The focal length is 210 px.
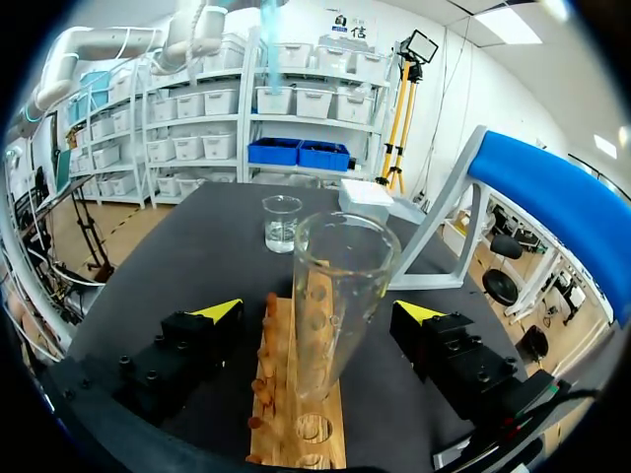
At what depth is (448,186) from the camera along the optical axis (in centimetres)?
22.8

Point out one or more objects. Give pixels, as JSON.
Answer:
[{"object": "tube", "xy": [340, 251]}]

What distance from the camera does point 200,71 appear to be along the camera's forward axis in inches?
48.42

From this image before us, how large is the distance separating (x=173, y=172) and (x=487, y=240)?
11.880ft

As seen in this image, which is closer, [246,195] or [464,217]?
[246,195]

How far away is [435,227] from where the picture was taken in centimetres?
25.1

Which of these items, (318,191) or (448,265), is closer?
(448,265)

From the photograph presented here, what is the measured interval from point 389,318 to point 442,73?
2.745m

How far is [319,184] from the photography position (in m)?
2.004

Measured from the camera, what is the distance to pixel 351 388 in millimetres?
172

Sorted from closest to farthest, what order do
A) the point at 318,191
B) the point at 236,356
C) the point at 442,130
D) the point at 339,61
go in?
the point at 236,356
the point at 318,191
the point at 339,61
the point at 442,130

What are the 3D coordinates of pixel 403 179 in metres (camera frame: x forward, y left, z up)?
(2.319, -1.012, 0.613)

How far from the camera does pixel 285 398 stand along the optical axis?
0.474 feet

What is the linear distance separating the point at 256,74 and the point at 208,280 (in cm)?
176.4

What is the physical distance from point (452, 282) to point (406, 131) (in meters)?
1.792

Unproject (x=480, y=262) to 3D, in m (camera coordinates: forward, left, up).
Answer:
(1.703, -1.704, -0.339)

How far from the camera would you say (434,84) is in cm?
168.9

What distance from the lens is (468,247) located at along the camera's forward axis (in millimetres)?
277
